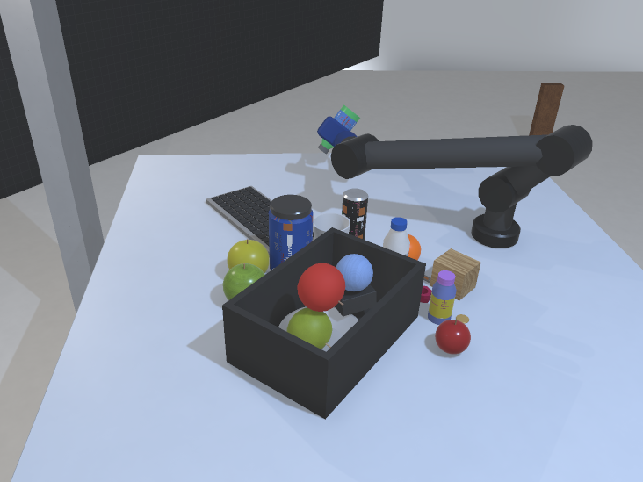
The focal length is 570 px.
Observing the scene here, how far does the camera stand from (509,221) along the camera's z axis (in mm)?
1269

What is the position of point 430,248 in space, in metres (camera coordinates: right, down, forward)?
(0.242, 0.017, 1.268)

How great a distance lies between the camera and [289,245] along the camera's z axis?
3.616ft

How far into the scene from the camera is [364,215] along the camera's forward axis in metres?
1.20

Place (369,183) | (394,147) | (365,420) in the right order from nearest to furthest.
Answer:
(365,420), (394,147), (369,183)

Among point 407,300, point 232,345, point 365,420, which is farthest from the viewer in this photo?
point 407,300

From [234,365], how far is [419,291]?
347mm

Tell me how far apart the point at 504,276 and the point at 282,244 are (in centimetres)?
46.7

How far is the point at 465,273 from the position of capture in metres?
1.08

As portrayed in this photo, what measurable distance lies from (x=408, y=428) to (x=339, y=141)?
0.73 meters

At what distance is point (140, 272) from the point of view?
115.8 cm

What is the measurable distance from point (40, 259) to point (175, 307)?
1.86 m

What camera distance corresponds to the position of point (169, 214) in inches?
53.49

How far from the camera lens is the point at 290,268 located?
99.6cm

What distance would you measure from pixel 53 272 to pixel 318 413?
2.06 m

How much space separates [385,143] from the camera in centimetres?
123.9

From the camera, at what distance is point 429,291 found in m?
1.10

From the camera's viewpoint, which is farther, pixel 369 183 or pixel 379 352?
pixel 369 183

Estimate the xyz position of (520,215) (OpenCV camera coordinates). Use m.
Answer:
(0.490, -0.063, 1.410)

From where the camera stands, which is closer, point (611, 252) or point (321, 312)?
point (321, 312)

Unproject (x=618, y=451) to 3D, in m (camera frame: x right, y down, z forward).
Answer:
(0.429, 0.304, 0.823)

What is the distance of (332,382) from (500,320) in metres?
0.40

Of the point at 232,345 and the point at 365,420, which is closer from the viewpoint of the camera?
the point at 365,420
